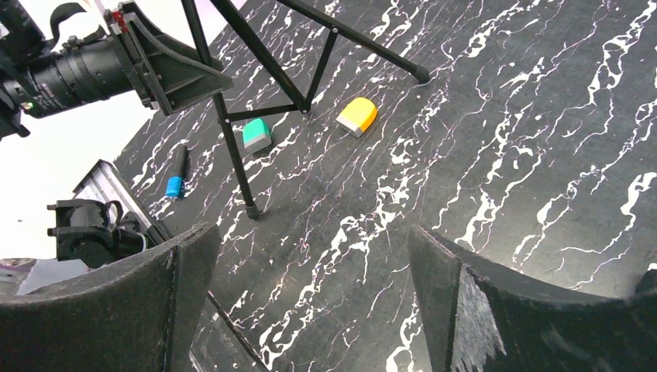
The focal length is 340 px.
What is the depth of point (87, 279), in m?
0.08
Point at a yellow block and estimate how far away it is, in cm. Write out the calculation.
Pixel: (356, 116)
Edges: (346, 129), (370, 101)
Size in pixels = √((370 - 346)² + (129 - 101)²) = 37 px
Real size ≈ 5.4 cm
Depth = focal length · real size / size in pixels = 340 · 5.4 / 37 = 49.6 cm
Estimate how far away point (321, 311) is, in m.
0.42
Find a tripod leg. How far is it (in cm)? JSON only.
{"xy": [418, 70], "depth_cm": 48.7}
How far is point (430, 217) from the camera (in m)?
0.41
